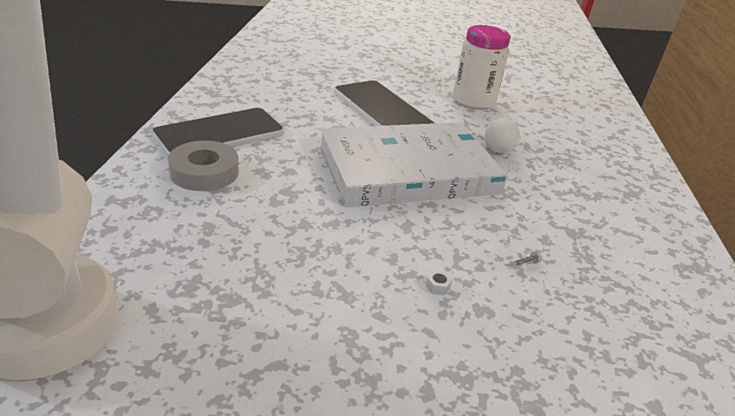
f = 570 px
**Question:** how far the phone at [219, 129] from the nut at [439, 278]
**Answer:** 330 mm

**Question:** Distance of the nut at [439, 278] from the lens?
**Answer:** 506 mm

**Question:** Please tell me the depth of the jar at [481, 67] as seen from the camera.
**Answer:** 772 mm

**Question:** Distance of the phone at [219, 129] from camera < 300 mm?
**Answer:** No

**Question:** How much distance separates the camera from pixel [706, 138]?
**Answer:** 1752 mm

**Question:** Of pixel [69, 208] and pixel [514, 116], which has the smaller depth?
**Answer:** Pixel [69, 208]

